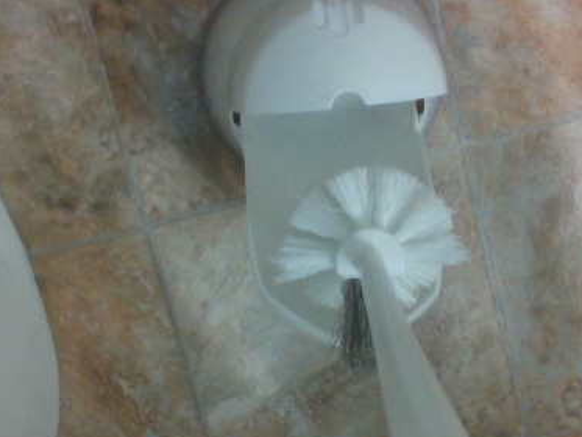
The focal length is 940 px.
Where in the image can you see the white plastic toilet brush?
(370, 239)

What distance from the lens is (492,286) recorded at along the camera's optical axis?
57.1 cm

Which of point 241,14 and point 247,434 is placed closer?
point 241,14

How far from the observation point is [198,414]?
585 millimetres

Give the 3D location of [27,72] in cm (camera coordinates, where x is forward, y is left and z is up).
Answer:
(54.4, 15.2, 8.4)

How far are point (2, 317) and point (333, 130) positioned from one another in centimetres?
24.1

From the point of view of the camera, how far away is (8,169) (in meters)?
0.56

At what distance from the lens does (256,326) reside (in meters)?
0.57

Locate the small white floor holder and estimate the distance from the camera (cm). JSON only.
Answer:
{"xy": [322, 46], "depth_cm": 38.2}

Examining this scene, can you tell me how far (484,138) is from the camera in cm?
55.3

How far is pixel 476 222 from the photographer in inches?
22.19

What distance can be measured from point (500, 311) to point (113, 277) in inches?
9.19

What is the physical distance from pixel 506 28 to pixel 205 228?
206mm

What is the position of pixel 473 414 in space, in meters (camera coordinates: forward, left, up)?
(0.588, -0.112, -0.121)

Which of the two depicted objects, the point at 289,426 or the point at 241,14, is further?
the point at 289,426

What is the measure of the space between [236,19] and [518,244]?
21.3 centimetres

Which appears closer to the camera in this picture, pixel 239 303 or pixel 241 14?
pixel 241 14

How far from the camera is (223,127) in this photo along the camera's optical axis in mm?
540

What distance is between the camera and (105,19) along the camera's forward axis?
538 mm
